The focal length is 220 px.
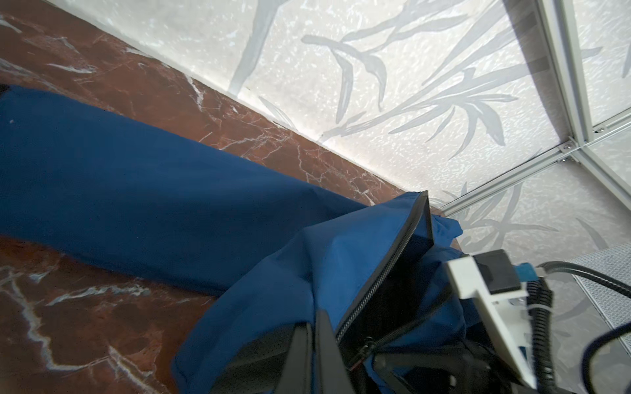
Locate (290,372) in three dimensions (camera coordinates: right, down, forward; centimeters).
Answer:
(-0.7, 4.6, 6.2)

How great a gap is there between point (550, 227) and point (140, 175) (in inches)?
36.76

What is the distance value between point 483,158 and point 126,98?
809 millimetres

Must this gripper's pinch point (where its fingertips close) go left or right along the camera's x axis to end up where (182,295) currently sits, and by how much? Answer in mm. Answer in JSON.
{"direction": "left", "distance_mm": 116}

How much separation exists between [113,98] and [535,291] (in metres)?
0.443

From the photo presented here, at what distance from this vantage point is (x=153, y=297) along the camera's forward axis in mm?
182

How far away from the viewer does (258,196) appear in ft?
0.887

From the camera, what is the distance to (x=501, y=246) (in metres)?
0.696

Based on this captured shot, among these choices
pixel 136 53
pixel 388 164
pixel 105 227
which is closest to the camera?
pixel 105 227

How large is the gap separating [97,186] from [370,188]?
459mm

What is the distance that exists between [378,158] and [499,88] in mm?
279

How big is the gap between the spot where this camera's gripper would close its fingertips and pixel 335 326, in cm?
1.4

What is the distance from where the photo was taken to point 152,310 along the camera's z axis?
6.99 inches

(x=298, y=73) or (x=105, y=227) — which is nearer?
(x=105, y=227)

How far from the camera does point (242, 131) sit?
0.342 meters

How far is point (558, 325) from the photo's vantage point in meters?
0.569

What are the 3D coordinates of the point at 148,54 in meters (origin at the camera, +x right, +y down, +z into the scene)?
(-0.235, -0.189, 0.313)

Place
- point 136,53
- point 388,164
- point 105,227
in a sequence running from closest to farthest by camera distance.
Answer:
point 105,227 < point 136,53 < point 388,164

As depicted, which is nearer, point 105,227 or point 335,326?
point 335,326

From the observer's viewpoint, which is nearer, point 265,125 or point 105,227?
point 105,227

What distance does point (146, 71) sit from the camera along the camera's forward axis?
0.936 feet

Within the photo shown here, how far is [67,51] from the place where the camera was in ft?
0.771

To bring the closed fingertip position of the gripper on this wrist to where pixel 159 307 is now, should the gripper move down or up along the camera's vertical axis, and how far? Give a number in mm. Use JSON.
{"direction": "down", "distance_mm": 35}

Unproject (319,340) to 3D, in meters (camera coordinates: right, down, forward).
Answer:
(0.002, 0.045, 0.074)

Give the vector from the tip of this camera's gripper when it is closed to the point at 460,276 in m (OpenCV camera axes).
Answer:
(0.125, 0.013, 0.095)

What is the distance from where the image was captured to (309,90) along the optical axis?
41.7 cm

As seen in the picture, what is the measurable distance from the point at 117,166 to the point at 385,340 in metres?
0.293
